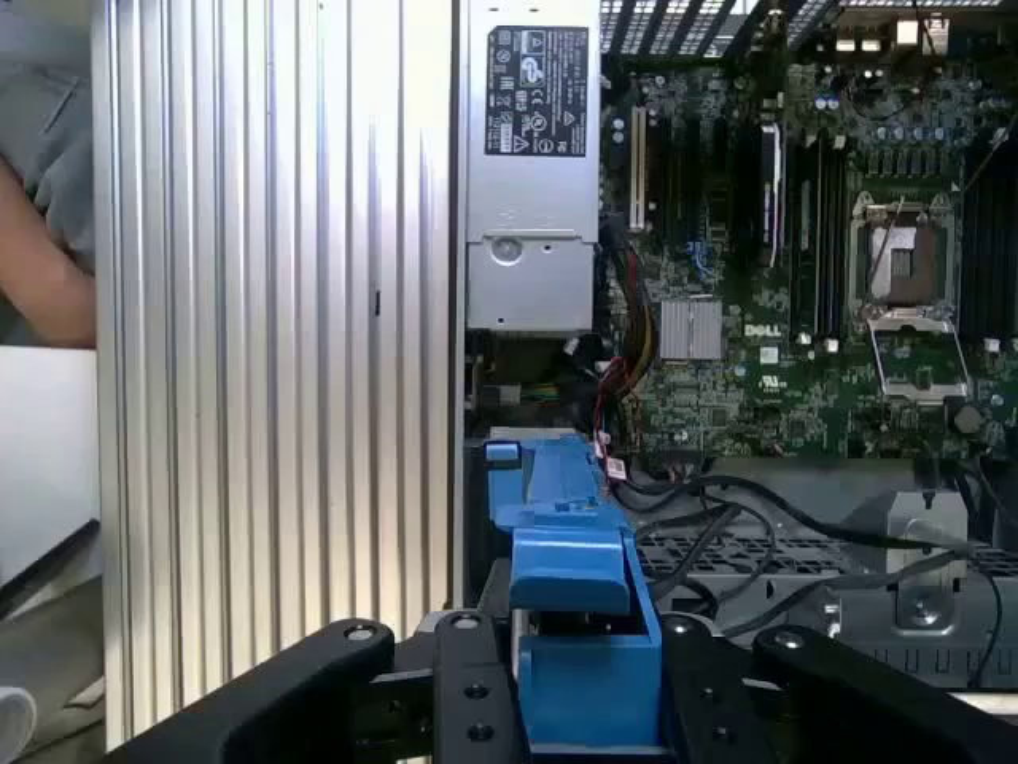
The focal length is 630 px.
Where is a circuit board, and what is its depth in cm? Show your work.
Location: (786, 385)
Edge pixels: (810, 66), (810, 454)
Apparent size = 454 - 66 = 388 px
Physical size ≈ 27.9 cm
Depth = focal length × physical size / apparent size = 630 × 27.9 / 388 = 45.3 cm
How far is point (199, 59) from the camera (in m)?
0.473
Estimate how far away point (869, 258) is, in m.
0.453
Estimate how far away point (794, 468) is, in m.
0.475
